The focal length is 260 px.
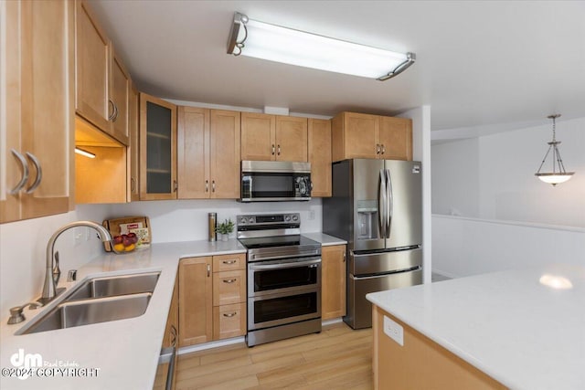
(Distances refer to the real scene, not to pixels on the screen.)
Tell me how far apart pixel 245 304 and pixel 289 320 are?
0.46 meters

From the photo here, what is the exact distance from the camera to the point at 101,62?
4.28 feet

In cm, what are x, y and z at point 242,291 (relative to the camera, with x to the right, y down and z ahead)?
(-46, 89, 241)

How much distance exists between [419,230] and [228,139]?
2.31 m

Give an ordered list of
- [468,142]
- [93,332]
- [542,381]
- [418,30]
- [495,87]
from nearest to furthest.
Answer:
[542,381] < [93,332] < [418,30] < [495,87] < [468,142]

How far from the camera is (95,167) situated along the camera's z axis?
1.78m

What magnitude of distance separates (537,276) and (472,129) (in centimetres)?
330

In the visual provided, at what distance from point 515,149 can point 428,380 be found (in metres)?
4.82

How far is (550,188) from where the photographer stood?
401cm

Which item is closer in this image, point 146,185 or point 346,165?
point 146,185

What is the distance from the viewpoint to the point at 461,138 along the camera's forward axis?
15.3 feet

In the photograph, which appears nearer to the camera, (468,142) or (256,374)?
(256,374)

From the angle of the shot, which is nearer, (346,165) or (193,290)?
(193,290)

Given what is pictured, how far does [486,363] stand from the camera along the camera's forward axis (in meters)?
0.83

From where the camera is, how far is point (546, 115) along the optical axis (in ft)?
11.2

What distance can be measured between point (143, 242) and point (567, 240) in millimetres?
4678

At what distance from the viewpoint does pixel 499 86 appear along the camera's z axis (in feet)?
8.01

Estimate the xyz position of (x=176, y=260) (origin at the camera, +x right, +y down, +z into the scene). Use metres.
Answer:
(-0.90, 0.51, 2.04)

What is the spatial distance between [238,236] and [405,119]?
236 centimetres

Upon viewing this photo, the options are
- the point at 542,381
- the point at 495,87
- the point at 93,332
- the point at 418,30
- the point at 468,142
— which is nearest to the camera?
the point at 542,381

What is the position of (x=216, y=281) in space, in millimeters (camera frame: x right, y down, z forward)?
(-681, 775, 2338)

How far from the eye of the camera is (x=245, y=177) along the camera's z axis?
260cm

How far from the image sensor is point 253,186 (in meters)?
2.68
